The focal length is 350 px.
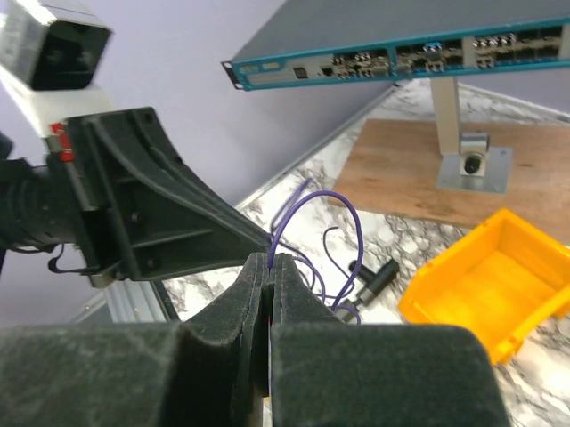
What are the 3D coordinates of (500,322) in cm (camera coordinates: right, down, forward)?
(26.3, 13.3, 42.8)

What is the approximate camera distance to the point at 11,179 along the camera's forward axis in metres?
0.219

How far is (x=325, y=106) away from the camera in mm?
755

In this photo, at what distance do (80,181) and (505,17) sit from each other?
327mm

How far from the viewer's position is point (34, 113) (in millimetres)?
178

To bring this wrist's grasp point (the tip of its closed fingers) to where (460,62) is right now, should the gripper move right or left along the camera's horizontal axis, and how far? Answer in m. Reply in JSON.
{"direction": "right", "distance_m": 0.159}

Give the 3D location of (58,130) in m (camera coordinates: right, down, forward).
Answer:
(-0.119, -0.044, 0.179)

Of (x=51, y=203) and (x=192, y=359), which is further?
(x=51, y=203)

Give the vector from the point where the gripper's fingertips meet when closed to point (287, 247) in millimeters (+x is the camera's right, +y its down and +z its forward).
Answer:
(6, 36, 458)

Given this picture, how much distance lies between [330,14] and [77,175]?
0.353 m

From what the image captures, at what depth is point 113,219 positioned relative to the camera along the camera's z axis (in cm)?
19.8

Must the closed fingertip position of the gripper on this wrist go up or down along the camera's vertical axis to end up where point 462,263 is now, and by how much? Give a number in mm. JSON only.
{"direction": "down", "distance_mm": 43}

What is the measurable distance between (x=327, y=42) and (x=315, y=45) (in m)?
0.013

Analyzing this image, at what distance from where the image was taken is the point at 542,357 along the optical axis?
1.295 feet

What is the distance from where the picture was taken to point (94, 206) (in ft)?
0.625

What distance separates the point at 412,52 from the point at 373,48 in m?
0.037

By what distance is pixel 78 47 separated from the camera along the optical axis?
0.604ft

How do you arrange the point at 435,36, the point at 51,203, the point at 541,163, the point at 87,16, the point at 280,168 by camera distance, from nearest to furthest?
the point at 87,16 < the point at 51,203 < the point at 435,36 < the point at 541,163 < the point at 280,168

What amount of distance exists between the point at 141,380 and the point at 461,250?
0.458m

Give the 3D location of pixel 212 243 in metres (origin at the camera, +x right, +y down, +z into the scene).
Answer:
(-0.044, 0.016, 0.207)

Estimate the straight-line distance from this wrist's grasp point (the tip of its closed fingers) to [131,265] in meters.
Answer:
0.104

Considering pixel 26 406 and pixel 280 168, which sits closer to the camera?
pixel 26 406

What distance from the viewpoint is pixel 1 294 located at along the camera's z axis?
23.58 inches

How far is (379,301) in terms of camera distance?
1.636 feet

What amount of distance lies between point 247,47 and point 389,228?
34.3 centimetres

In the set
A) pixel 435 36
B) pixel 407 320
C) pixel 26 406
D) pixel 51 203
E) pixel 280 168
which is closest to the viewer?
pixel 26 406

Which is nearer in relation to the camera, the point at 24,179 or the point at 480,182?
the point at 24,179
